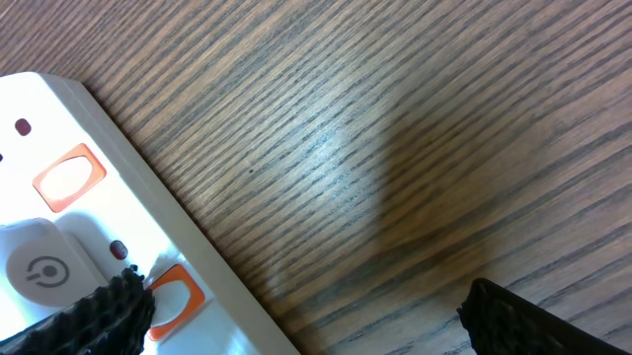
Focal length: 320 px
1. What is the distance between the camera and the orange switch at (169,295)?
Options: 10.6 centimeters | 5.0 centimeters | 1.1 centimeters | 2.4 centimeters
10.6 centimeters
2. How much distance separates the camera from the spot at pixel (548,290)?
Options: 2.8 centimeters | 5.3 centimeters | 10.2 centimeters
10.2 centimeters
3. Range to the spot at pixel (321,39)?
Options: 11.2 centimeters | 5.9 centimeters | 21.4 centimeters
11.2 centimeters
4. Depth of the spot at pixel (478,183) from the viewer?
Options: 5.3 centimeters | 10.4 centimeters
10.4 centimeters
5. For this image, determine the depth of the spot at pixel (79,106).
Options: 11.9 centimeters | 22.4 centimeters
11.9 centimeters
